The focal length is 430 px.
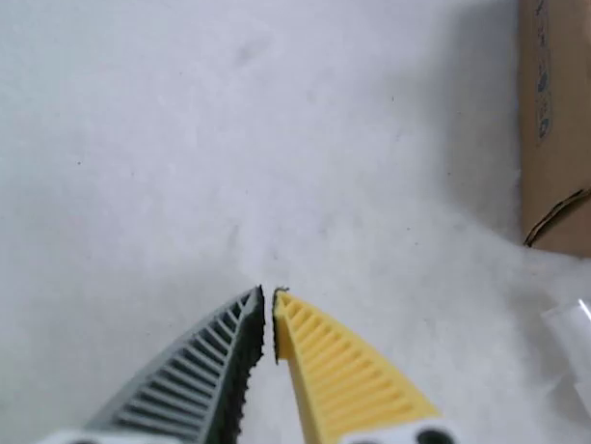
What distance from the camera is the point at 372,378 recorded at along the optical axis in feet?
0.299

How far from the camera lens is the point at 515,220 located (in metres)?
0.183

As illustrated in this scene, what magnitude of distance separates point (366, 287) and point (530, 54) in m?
0.133

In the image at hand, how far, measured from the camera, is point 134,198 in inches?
7.49

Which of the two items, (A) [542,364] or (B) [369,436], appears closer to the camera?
(B) [369,436]

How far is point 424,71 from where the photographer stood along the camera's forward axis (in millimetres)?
220

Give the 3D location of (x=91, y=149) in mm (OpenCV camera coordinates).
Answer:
(-95, -34, 202)

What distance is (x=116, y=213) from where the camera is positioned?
7.36 inches

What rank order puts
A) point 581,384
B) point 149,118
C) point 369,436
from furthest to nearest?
1. point 149,118
2. point 581,384
3. point 369,436

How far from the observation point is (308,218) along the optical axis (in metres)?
0.185

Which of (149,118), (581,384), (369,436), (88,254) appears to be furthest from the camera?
(149,118)

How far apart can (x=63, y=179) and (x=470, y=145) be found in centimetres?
18.4

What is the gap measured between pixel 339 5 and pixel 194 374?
0.219 metres

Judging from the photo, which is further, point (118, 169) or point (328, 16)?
point (328, 16)

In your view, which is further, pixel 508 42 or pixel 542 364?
pixel 508 42

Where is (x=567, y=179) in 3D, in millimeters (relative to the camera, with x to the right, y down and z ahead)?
(90, -14, 145)

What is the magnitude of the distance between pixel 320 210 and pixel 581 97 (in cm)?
10.1

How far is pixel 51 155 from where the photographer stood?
201 mm

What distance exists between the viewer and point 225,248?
0.588 feet

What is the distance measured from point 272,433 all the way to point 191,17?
211 mm

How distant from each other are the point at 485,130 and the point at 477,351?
10.1 cm

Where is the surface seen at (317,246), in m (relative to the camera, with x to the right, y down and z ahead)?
(0.009, 0.010, 0.179)

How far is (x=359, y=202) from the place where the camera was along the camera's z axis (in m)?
0.188
